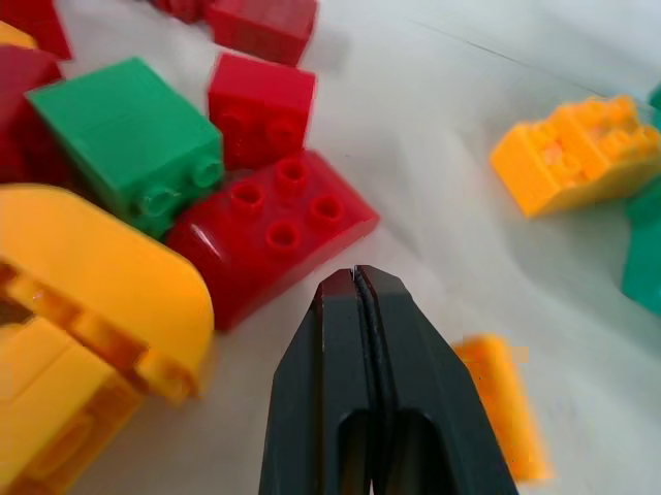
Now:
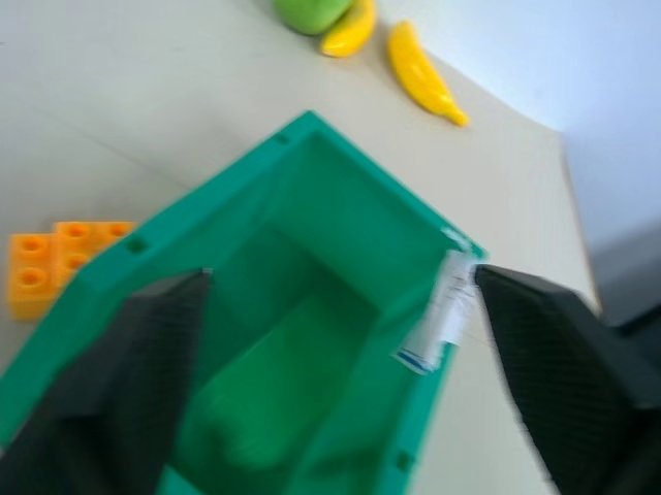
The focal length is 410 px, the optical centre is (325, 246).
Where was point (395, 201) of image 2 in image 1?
out of view
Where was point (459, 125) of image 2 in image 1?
out of view
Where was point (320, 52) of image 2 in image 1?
out of view
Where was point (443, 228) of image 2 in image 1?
out of view
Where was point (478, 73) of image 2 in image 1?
out of view
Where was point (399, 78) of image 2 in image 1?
out of view
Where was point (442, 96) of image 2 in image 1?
out of view
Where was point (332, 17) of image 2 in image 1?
out of view
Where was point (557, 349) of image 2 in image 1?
on the gripper
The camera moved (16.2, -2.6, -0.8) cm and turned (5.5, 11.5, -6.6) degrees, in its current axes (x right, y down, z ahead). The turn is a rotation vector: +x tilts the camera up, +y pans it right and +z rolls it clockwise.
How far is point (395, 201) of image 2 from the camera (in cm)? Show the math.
Match in image 1: out of view, so can't triangulate
Depth by eye ≈ 20.8 cm
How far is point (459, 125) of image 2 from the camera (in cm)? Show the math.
Match in image 1: out of view, so can't triangulate
Depth by eye ≈ 47.0 cm
